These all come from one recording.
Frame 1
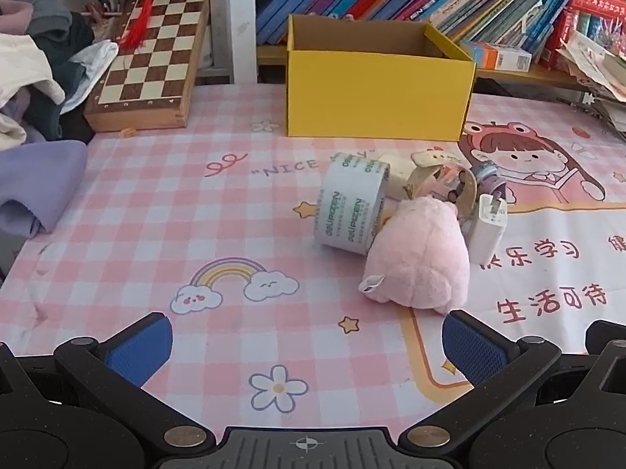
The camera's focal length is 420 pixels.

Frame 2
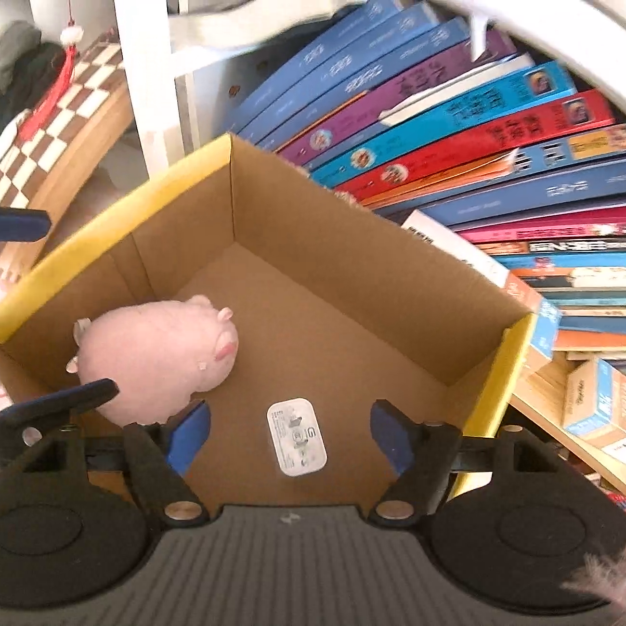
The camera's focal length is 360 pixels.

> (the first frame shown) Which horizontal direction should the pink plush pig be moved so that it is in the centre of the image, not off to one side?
left
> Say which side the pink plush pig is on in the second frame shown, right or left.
left
